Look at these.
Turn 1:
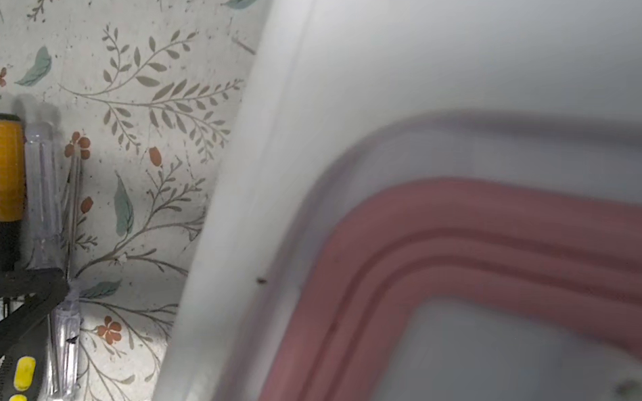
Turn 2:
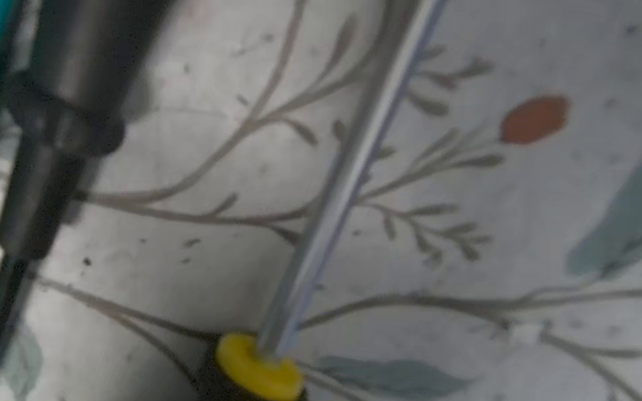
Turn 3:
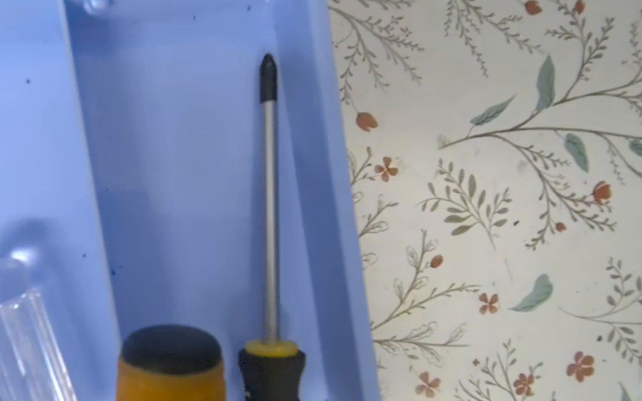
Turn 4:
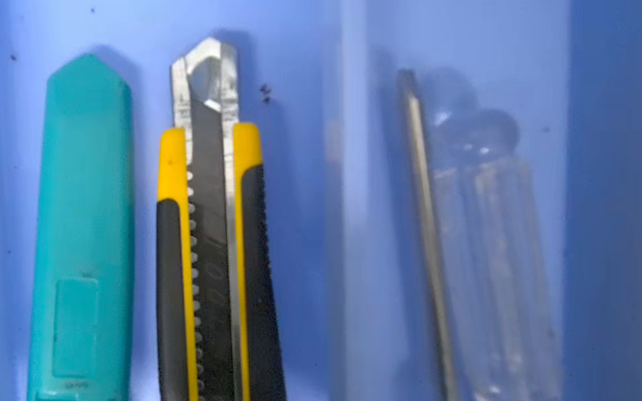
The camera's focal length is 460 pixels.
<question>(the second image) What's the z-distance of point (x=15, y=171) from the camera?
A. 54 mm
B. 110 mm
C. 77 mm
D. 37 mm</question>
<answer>A</answer>
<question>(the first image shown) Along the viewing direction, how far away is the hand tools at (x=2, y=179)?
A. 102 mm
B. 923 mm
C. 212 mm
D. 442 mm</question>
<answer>C</answer>
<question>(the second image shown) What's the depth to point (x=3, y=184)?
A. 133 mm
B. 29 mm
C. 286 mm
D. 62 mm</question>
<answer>D</answer>
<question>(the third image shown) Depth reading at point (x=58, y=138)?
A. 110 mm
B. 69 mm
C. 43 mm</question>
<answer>A</answer>
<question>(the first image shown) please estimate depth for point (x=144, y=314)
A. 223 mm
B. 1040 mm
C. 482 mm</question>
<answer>A</answer>
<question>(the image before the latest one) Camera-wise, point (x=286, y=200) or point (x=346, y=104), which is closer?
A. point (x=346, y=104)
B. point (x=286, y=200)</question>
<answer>B</answer>
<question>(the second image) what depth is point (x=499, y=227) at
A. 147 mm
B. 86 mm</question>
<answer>B</answer>
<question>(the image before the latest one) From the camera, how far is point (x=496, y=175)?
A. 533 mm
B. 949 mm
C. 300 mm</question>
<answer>C</answer>
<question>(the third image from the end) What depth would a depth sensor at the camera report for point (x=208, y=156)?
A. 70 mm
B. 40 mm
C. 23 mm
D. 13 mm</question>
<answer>A</answer>
